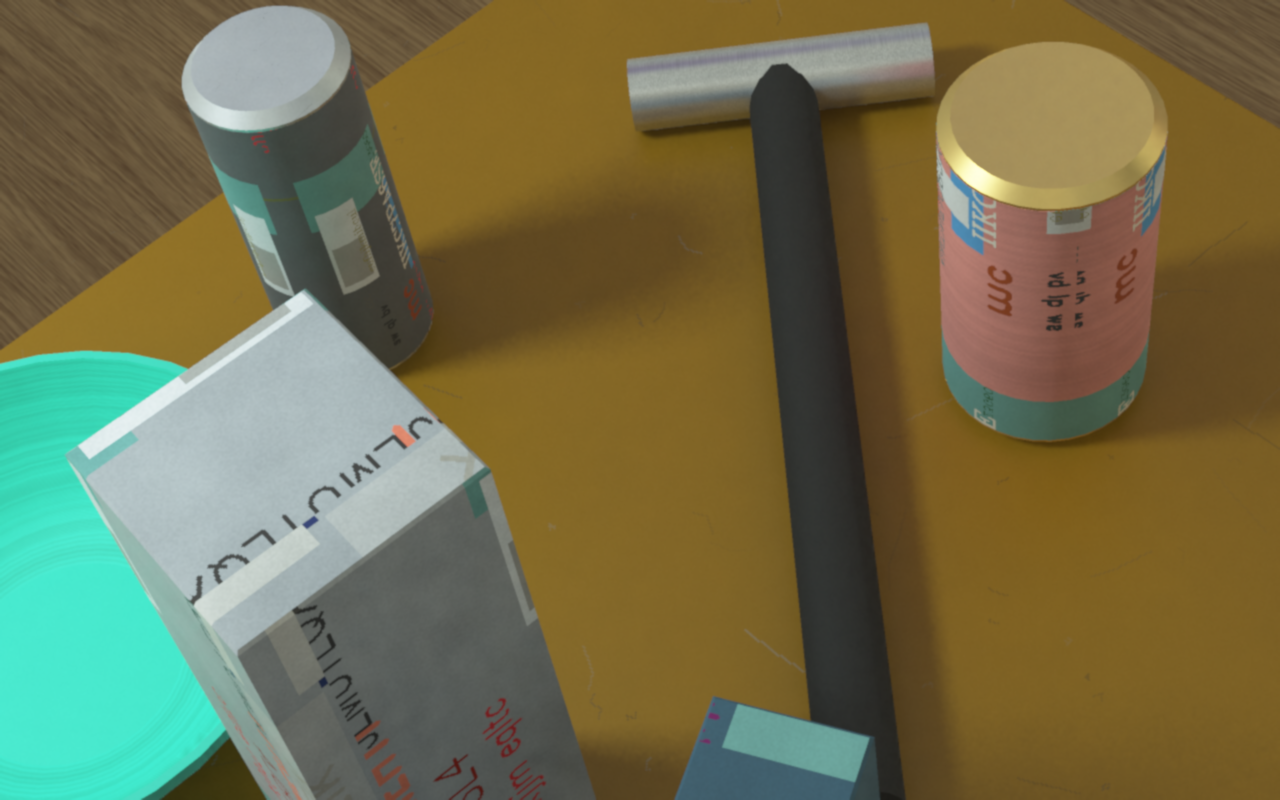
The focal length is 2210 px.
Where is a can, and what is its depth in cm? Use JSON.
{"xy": [1048, 237], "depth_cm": 63.1}
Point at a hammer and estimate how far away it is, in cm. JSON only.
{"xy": [810, 329], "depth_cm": 72.4}
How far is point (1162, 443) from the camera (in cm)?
71.0
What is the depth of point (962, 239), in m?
0.653
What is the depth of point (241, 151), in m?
0.672
